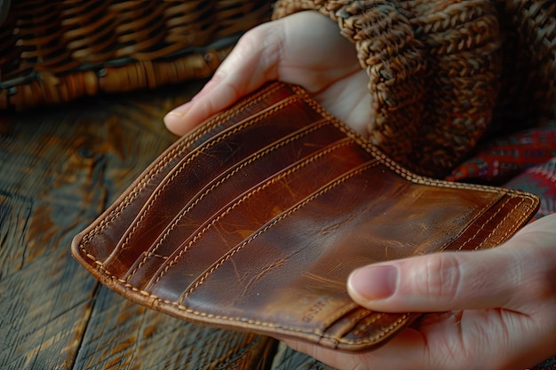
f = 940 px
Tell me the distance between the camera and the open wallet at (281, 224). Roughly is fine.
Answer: 38 cm
